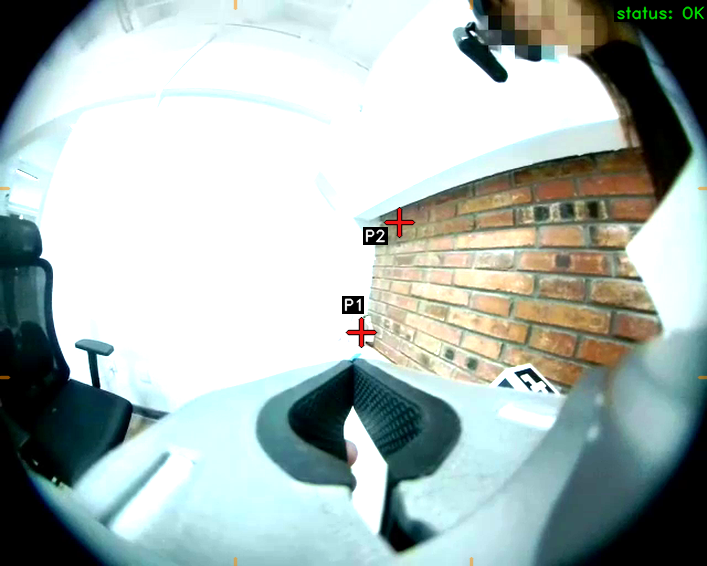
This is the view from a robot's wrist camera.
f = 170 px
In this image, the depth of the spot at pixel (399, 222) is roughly 74.8 centimetres.
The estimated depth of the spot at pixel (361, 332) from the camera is 76.1 centimetres.
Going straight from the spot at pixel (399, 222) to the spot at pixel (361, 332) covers 54.6 centimetres.
